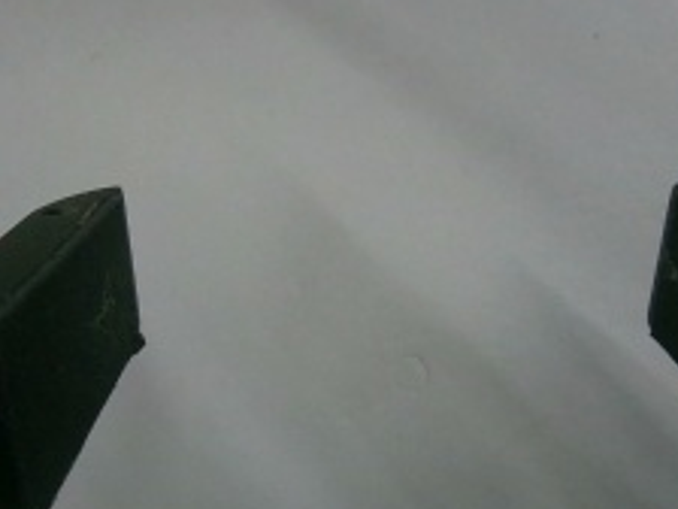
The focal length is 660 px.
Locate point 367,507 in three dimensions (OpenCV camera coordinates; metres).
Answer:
(0.005, 0.044, 0.116)

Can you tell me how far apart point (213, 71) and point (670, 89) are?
108 millimetres

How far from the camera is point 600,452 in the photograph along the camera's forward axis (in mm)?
113

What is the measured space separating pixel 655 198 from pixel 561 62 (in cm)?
4.0

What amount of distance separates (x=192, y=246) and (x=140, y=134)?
0.037 m

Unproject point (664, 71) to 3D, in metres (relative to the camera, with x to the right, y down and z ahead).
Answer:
(0.072, -0.041, 0.143)

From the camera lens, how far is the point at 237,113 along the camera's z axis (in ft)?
0.526

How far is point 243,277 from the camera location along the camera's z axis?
14.0cm

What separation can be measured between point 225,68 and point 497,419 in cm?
10.8

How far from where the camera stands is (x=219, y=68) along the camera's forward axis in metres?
0.168

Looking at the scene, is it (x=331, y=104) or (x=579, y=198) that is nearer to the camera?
(x=579, y=198)

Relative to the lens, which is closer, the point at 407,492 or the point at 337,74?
the point at 407,492

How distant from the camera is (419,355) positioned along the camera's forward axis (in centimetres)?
12.6

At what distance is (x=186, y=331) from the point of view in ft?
0.451

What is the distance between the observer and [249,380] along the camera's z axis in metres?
0.130

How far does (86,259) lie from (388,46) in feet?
0.338

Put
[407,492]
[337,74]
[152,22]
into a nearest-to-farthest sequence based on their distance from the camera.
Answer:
[407,492] < [337,74] < [152,22]

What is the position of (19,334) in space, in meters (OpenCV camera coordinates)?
(-0.033, 0.008, 0.069)

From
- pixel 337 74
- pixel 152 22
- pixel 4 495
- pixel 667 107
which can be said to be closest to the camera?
pixel 4 495

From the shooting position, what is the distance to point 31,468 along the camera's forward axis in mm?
71

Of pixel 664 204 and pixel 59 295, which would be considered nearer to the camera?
pixel 59 295

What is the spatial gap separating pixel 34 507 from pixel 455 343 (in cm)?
7.8

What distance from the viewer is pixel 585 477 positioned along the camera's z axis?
4.39 inches
